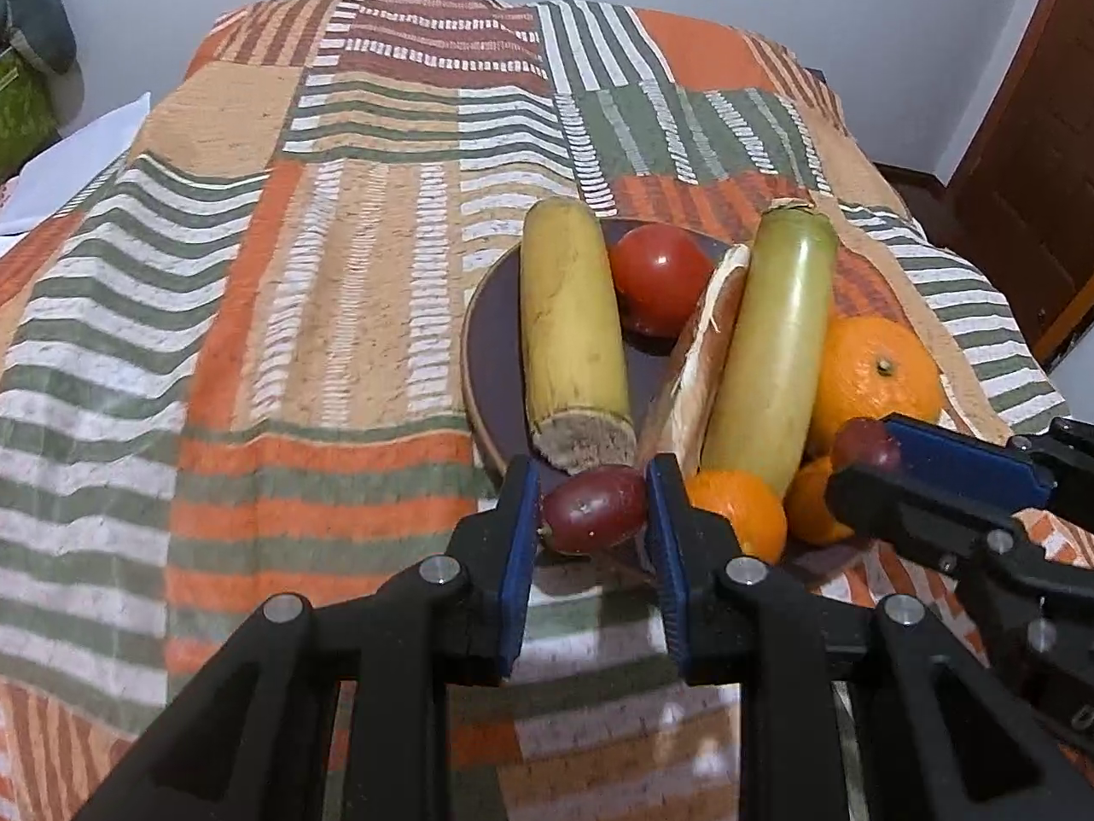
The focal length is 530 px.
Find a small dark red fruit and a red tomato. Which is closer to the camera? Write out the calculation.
Small dark red fruit: at (593, 509), depth ~ 11.0 cm
Red tomato: at (660, 266), depth ~ 20.6 cm
Comparison: 11.0 < 20.6
Closer to the camera: small dark red fruit
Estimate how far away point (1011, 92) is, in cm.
137.1
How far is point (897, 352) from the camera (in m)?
0.18
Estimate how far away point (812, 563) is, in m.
0.16
